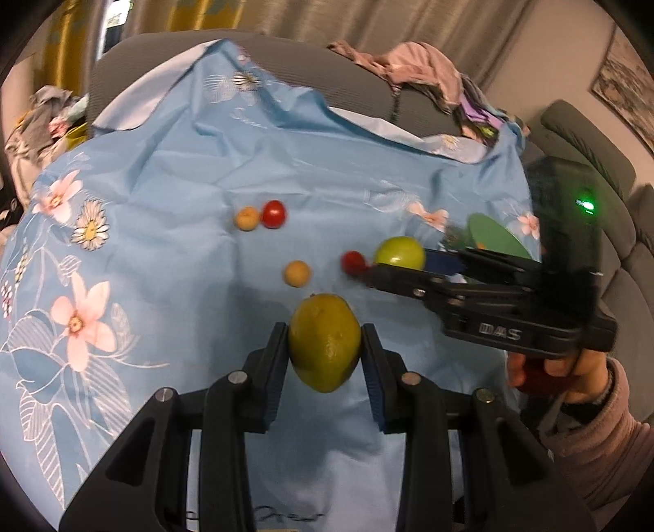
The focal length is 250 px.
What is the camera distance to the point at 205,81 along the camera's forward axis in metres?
0.337

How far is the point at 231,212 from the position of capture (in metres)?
0.250

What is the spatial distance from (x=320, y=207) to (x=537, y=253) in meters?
0.699

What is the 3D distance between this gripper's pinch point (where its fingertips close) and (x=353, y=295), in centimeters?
14.0

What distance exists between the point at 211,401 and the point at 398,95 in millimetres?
751

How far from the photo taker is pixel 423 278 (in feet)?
0.471

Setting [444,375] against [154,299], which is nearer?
[154,299]

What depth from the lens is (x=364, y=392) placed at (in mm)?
201

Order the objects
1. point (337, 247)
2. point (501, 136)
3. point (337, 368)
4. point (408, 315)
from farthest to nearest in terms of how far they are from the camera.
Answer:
point (501, 136), point (337, 247), point (408, 315), point (337, 368)

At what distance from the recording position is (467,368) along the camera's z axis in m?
0.225

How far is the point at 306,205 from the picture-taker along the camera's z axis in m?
0.312

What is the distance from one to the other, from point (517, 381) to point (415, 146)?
2.062 ft

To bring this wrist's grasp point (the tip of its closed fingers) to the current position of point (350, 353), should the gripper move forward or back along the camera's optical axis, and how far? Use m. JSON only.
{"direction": "back", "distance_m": 0.031}

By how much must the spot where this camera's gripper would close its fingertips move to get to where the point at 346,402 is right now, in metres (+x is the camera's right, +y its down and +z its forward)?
(0.016, 0.079, 0.060)

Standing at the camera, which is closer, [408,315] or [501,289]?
[501,289]

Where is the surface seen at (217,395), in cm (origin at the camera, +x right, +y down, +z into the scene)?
(-3.4, 3.9, 6.4)

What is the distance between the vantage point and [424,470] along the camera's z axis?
4.1 cm

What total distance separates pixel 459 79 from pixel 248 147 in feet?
2.010

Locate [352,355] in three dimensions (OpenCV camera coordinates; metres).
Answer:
(0.010, 0.037, 0.101)

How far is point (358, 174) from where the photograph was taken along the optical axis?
0.436 metres

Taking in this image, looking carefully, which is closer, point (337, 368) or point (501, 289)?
point (337, 368)

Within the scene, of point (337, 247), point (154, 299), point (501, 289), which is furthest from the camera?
point (337, 247)

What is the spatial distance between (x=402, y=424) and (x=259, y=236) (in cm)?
24.6

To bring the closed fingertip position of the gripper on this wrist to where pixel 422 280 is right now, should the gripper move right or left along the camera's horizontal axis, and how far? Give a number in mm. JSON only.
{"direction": "right", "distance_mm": 57}

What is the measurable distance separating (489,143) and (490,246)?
518mm

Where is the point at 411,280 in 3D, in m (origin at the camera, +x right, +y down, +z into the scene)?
(0.052, 0.008, 0.150)

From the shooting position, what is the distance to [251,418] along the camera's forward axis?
62mm
